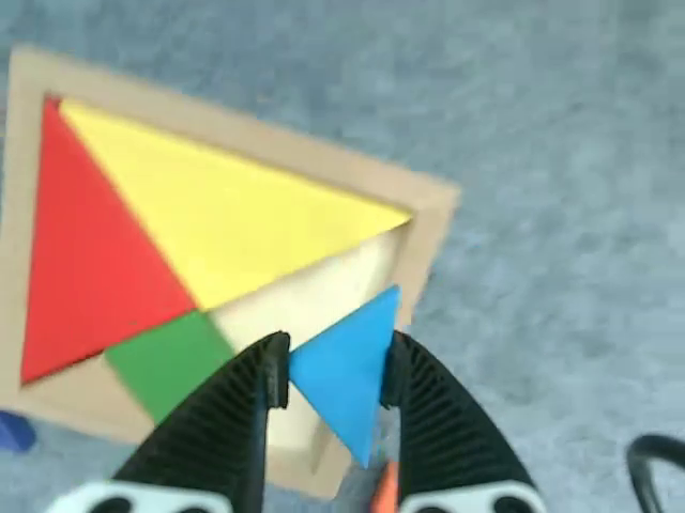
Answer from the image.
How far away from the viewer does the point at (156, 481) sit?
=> 0.077 metres, roughly.
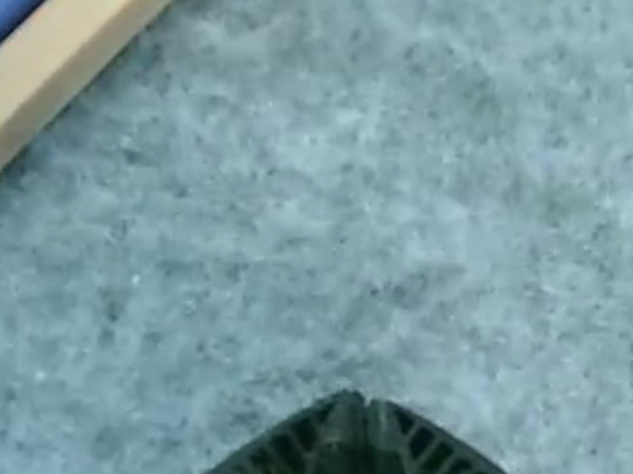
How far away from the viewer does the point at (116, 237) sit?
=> 0.146 metres, roughly.
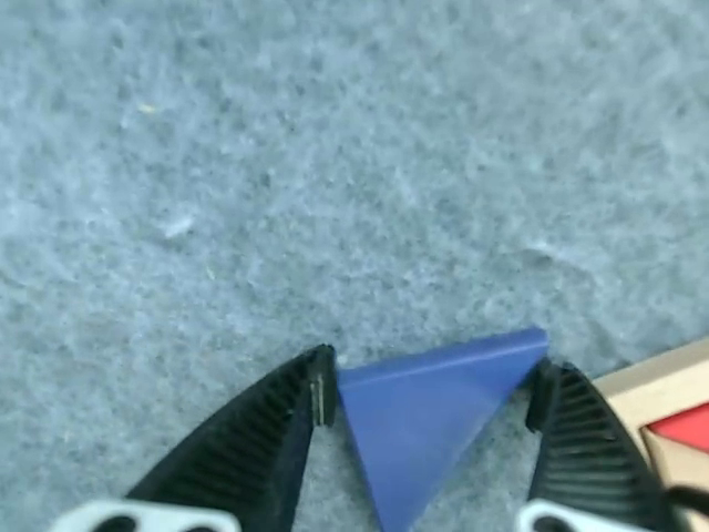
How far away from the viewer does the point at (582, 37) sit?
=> 0.109 metres, roughly.
